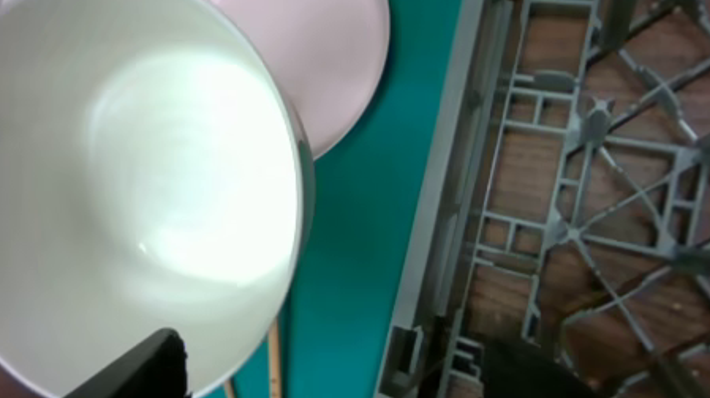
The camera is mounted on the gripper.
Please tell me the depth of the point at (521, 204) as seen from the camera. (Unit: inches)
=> 11.5in
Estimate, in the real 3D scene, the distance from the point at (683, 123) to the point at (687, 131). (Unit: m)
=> 0.004m
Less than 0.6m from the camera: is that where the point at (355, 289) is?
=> yes
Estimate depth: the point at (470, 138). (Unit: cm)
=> 24.5cm
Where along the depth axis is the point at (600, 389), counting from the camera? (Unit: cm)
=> 27.1cm
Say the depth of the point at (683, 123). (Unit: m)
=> 0.253m
